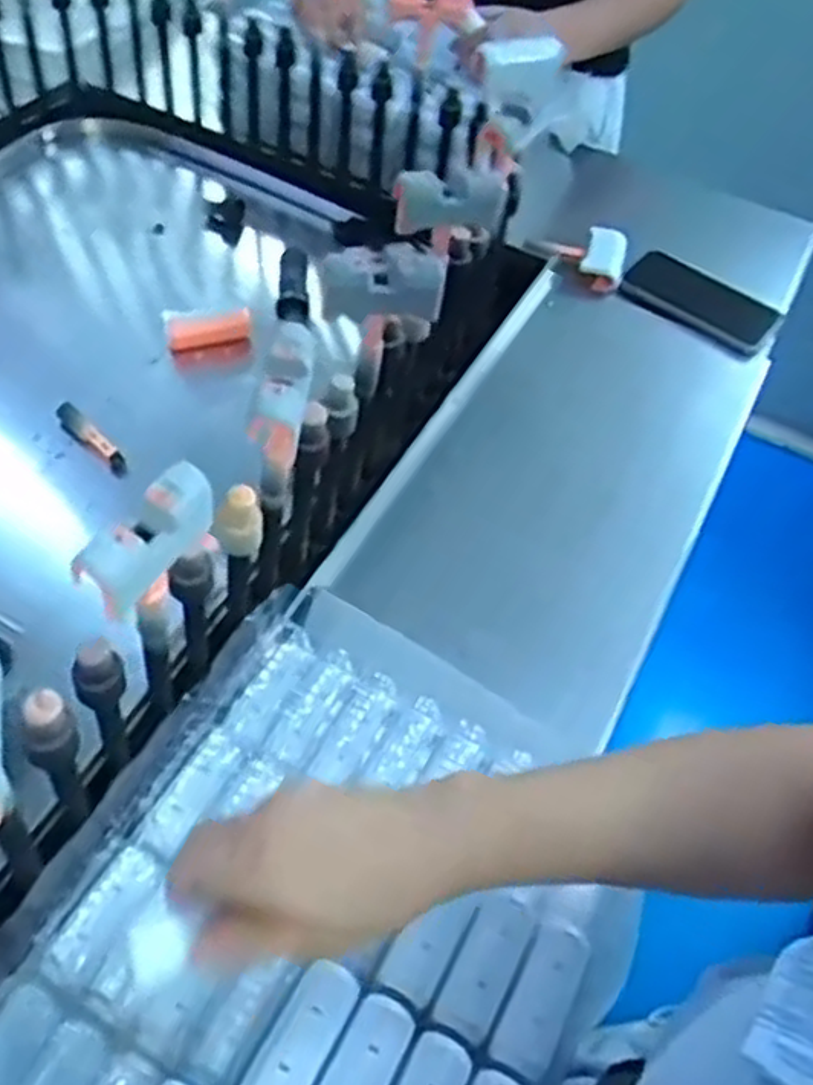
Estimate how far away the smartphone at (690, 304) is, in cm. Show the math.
Edge pixels: (629, 267), (771, 337)
Actual span parallel to the image plane ≈ 15.7 cm
Span in the image = √((771 - 629)² + (337 - 267)²) = 158 px
Focal length ≈ 960 px
Distance = focal length × actual span / span in the image = 960 × 15.7 / 158 = 95.4 cm
